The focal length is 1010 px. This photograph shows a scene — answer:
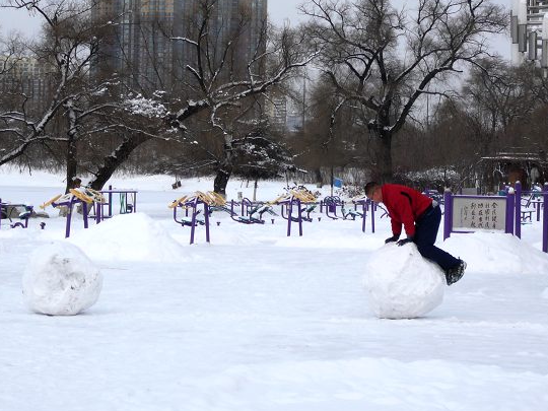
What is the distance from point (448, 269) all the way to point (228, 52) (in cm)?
4078

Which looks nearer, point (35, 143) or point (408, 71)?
point (35, 143)

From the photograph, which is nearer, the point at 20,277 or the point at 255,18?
the point at 20,277

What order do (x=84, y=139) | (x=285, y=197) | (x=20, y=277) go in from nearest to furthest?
(x=20, y=277) < (x=285, y=197) < (x=84, y=139)

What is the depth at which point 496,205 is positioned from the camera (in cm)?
1952

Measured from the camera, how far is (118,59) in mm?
43347

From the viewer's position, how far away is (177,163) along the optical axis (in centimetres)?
5074

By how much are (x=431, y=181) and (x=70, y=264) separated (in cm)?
4644

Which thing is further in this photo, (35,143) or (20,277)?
(35,143)

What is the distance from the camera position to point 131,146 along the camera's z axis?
4029 cm

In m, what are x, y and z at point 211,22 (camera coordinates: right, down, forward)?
(-3.16, -9.25, 51.13)

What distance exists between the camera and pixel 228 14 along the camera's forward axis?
54.1 meters

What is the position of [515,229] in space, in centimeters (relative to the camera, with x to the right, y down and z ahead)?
(566, 57, 2379)

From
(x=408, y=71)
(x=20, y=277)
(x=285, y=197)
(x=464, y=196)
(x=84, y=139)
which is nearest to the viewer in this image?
(x=20, y=277)

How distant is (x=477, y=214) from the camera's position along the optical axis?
64.7 ft

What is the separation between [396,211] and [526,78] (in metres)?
55.5

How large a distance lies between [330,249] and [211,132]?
22957 millimetres

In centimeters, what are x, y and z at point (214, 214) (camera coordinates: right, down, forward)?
(-242, 37, 4110)

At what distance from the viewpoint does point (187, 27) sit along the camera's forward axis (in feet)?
158

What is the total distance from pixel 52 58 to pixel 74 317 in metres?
29.5

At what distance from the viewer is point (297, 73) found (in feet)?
153

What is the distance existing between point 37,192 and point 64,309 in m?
53.2

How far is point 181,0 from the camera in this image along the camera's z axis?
230 feet
